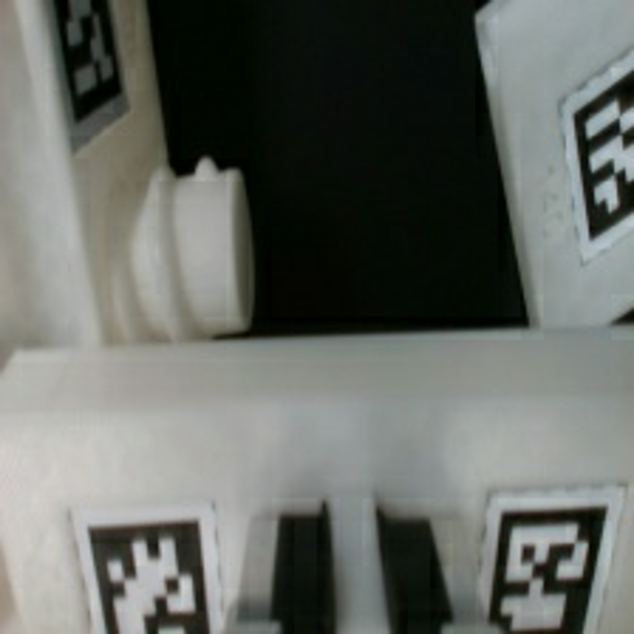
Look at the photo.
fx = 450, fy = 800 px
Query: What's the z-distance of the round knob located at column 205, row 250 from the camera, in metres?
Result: The round knob located at column 205, row 250 sits about 0.089 m away.
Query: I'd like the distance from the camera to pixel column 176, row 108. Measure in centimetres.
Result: The depth is 12.0 cm.
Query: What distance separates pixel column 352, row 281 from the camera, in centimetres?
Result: 13.0 cm.
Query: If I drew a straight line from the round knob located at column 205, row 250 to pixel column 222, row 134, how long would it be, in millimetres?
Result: Estimated: 38 mm.
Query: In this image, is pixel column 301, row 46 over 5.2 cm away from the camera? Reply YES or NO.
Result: YES
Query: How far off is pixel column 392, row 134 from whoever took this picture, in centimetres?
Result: The depth is 12.0 cm.
